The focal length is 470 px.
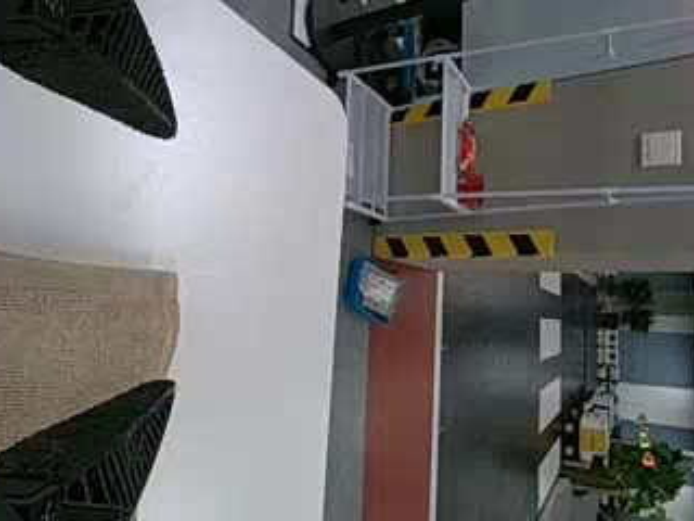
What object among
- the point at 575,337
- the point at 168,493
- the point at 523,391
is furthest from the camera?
the point at 575,337

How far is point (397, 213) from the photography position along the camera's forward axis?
83.95 inches

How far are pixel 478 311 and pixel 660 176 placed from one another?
2.187 metres

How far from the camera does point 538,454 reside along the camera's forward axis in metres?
5.789

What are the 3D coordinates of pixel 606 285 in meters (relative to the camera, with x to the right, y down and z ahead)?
(7.254, 0.698, 12.857)

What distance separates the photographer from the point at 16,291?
0.755 ft

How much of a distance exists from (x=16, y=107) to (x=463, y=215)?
6.060ft

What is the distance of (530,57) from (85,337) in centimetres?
210.7

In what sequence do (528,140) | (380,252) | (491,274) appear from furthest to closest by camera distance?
(491,274) → (380,252) → (528,140)

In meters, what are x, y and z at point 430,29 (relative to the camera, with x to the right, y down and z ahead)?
(0.412, -1.140, 2.289)

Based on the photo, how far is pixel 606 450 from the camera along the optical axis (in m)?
7.300

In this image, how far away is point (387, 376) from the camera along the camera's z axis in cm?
236.6

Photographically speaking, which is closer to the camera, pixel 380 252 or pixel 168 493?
pixel 168 493

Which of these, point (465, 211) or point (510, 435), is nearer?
point (465, 211)

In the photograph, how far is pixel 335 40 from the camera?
1888 millimetres

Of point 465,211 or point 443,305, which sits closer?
point 465,211

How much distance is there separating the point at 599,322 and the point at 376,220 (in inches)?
508.59

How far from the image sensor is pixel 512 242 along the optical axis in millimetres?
1874

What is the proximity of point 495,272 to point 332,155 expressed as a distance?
3930 millimetres

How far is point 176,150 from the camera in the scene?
0.324 m

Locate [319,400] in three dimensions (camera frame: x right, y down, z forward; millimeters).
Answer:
(-26, 136, 460)

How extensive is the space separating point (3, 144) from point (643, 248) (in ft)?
6.114

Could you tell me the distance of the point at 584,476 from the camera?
720.3cm
